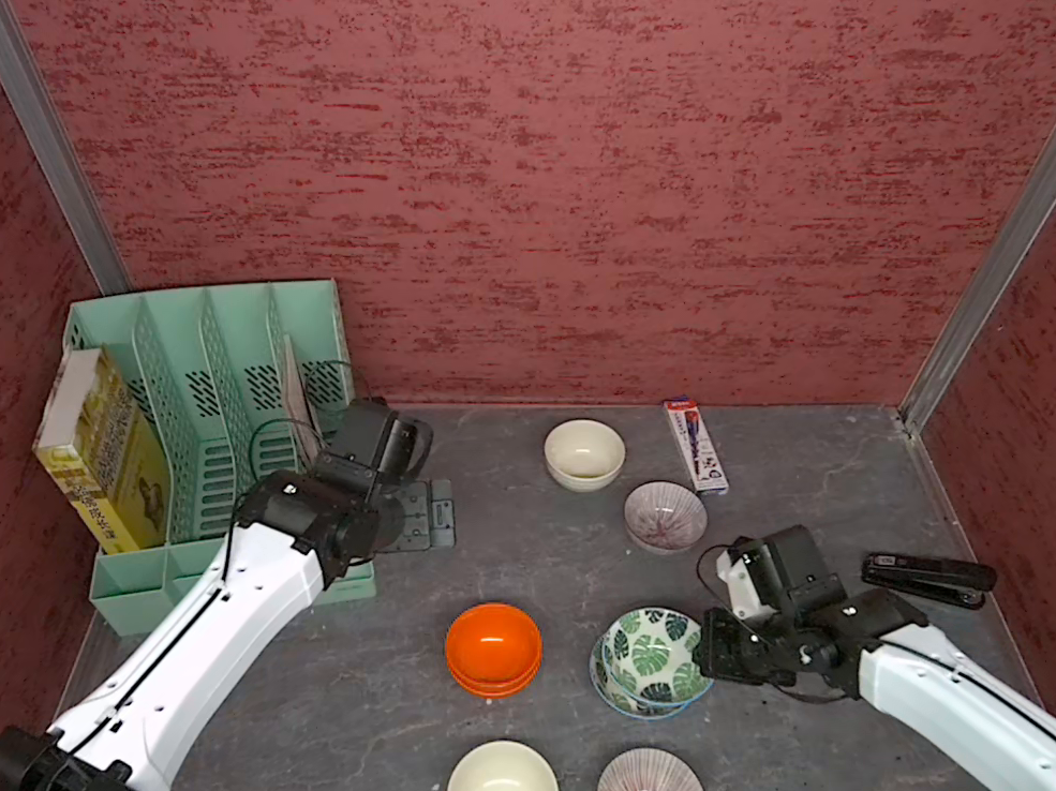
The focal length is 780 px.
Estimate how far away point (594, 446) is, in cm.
113.0
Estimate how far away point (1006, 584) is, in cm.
104.8
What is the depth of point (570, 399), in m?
1.265
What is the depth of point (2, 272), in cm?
85.9
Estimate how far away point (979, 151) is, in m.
0.946
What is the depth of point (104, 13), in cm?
82.5
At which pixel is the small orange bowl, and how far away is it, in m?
(492, 648), 0.954 m
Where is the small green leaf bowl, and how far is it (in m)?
(645, 665), 0.879 m
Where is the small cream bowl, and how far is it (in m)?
(582, 453), 1.129 m
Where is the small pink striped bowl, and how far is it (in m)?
(659, 517), 1.084 m
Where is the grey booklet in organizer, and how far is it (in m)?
(308, 435), 1.043 m
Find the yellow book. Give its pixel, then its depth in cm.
(95, 438), 86.9 cm
